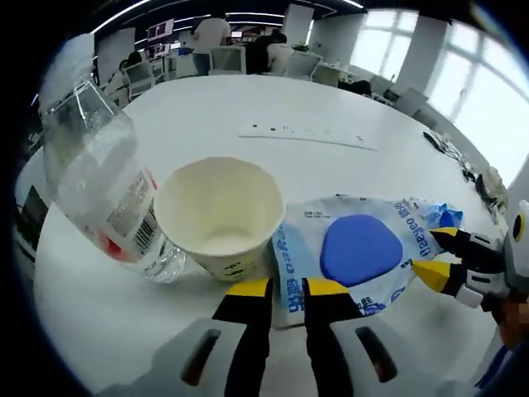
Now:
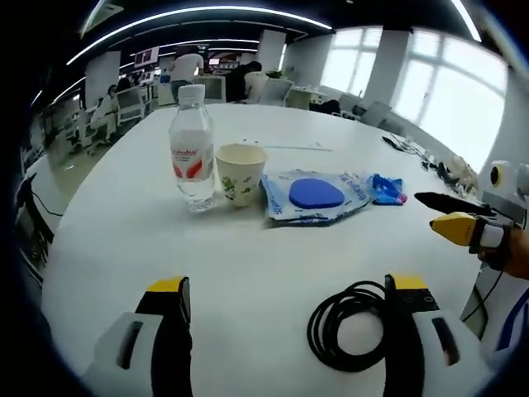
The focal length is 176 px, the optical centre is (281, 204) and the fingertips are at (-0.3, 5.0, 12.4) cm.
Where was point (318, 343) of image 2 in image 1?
out of view
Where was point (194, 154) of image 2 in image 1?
[89, 231]
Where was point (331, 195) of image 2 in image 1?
[385, 250]
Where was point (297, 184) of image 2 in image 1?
[336, 232]
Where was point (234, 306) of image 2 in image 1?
out of view
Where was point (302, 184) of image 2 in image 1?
[344, 229]
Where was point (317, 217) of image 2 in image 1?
[364, 306]
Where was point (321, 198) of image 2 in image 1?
[370, 261]
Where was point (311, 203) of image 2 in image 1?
[354, 275]
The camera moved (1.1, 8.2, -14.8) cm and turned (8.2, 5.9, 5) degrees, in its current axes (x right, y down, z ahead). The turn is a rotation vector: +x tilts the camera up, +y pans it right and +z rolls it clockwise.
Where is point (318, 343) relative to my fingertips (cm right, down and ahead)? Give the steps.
Same point in image 1: out of view, so can't triangulate
Estimated depth ≈ 13.6 cm
Right of the camera ≈ 3.7 cm
Down from the camera ≈ 14.4 cm
Offset = (right, down, depth) − fingertips = (3.7, 14.4, 13.6) − (-0.3, 5.0, 12.4) = (4.0, 9.4, 1.2) cm
Between the fingers? no
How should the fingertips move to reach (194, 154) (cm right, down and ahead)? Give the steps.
Same point in image 1: (89, 231)
Lens distortion: too large to triangulate
Estimated depth ≈ 17.8 cm
Right of the camera ≈ -10.0 cm
Down from the camera ≈ -5.8 cm
Offset = (right, down, depth) − fingertips = (-10.0, -5.8, 17.8) − (-0.3, 5.0, 12.4) = (-9.7, -10.8, 5.4) cm
Between the fingers? no
